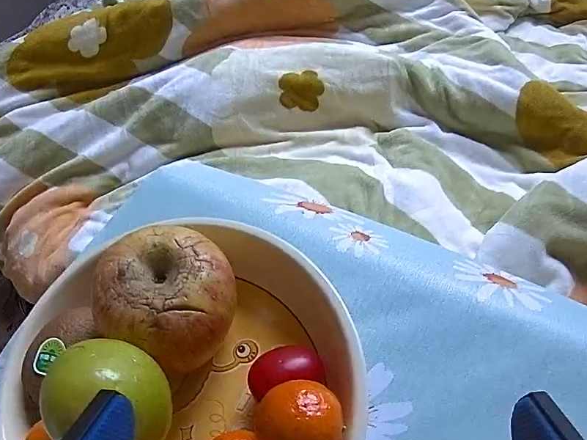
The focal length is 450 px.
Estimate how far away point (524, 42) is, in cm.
68.2
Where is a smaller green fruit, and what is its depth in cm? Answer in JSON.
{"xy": [91, 365], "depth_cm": 14.4}
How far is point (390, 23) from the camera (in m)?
0.676
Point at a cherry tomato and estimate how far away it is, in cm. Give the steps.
Location: (291, 362)
Opposite edges: (248, 379), (321, 360)
Span in pixels = √((321 − 248)² + (379 − 360)²) = 75 px
Real span ≈ 3.4 cm
Depth = focal length × real span / span in pixels = 450 × 3.4 / 75 = 20.4 cm
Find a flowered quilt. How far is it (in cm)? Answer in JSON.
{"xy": [470, 100], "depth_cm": 54.2}
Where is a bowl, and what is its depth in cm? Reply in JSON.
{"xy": [287, 302], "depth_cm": 23.1}
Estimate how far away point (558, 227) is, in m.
0.365
